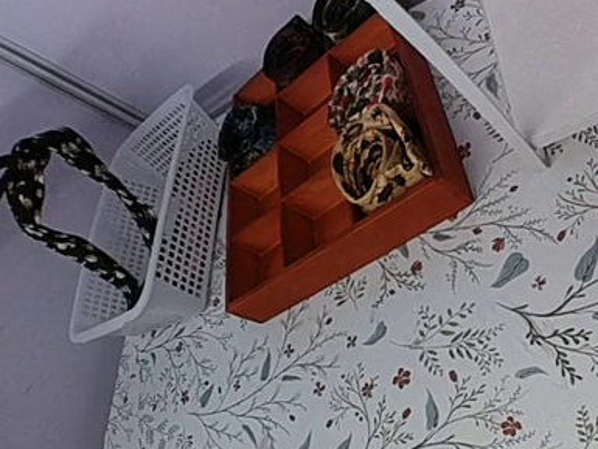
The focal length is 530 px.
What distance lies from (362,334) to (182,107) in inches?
18.46

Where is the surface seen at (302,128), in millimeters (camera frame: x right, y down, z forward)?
(3, -103, 563)

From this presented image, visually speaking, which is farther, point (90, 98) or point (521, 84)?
point (90, 98)

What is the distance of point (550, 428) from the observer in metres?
0.30

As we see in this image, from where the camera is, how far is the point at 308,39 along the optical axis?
1.976 ft

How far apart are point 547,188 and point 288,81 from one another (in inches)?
14.03

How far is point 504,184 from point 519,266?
0.07 m

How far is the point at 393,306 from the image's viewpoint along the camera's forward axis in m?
0.44

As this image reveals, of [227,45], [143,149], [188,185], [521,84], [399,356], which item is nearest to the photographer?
[521,84]

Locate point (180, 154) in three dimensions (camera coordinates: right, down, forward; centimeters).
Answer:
(-15.1, -8.9, 66.6)

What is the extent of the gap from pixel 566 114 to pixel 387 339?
0.23 m

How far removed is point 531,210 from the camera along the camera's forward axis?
1.221 ft

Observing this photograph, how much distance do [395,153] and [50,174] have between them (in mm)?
677

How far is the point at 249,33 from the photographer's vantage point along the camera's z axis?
0.73 metres

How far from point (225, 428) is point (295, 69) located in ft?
1.36

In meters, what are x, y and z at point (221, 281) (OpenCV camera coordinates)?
(-0.098, 0.072, 0.661)

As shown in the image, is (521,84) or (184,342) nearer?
(521,84)

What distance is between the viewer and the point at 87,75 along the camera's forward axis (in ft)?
2.89

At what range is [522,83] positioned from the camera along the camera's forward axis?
376mm

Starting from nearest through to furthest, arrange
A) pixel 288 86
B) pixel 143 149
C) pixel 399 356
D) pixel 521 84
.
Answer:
pixel 521 84 < pixel 399 356 < pixel 288 86 < pixel 143 149

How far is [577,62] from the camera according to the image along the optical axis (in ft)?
1.13

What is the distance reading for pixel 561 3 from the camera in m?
0.37
